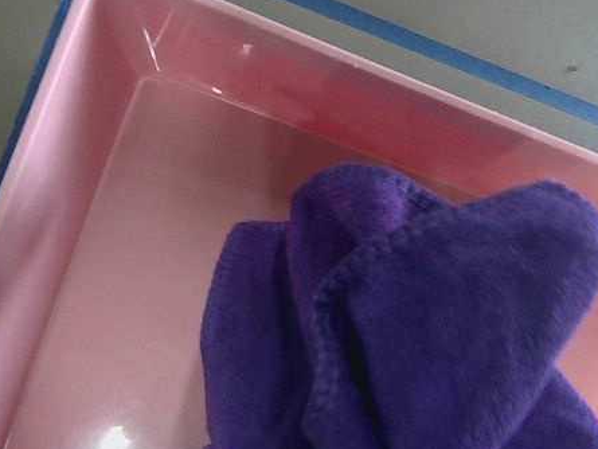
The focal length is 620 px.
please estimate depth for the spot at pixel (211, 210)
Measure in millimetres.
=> Somewhere near 310 mm.
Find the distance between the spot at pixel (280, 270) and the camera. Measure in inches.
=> That's 7.7 in.
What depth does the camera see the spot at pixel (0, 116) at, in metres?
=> The camera is 0.300 m from the spot at pixel (0, 116).
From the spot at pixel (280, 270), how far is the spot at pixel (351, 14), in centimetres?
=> ~18.4 cm
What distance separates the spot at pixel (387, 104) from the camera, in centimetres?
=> Depth: 24.2 cm.
